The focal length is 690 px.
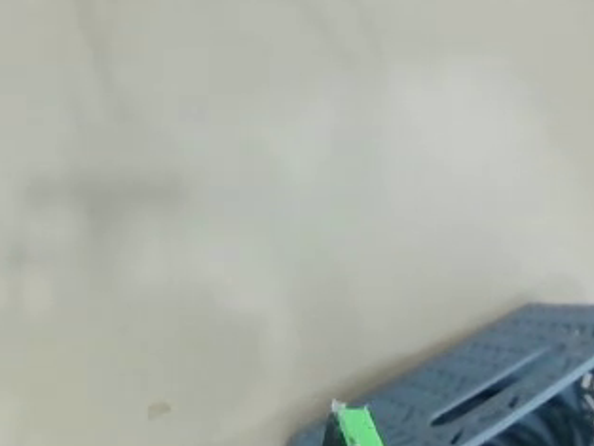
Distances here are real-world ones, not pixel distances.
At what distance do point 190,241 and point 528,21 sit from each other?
0.270 m

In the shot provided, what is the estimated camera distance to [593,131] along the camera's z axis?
1.487 feet

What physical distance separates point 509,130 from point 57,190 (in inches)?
10.96

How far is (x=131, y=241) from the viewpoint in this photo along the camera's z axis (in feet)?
1.157

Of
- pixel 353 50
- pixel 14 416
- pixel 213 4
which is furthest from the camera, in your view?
pixel 353 50

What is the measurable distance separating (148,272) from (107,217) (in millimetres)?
36

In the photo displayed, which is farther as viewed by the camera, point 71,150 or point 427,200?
point 427,200

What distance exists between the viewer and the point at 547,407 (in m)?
0.425

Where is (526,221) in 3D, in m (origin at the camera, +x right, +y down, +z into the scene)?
(0.149, -0.002, 0.432)

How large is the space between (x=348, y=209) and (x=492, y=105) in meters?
0.122

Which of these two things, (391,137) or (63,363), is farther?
(391,137)

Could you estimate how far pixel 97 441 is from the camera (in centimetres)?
34.4

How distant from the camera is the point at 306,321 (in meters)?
0.383

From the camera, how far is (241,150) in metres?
0.373

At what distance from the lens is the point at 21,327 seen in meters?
0.333

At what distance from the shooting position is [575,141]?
448 millimetres

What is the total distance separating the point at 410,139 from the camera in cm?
40.6

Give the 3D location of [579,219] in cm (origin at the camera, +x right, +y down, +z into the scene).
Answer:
(19.5, -0.3, 44.7)

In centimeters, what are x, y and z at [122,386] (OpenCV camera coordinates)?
(-9.1, 8.7, 34.9)

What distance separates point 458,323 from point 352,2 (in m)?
0.202

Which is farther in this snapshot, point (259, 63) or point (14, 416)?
point (259, 63)

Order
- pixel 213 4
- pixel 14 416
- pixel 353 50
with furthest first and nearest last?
1. pixel 353 50
2. pixel 213 4
3. pixel 14 416

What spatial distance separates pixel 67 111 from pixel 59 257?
77 mm
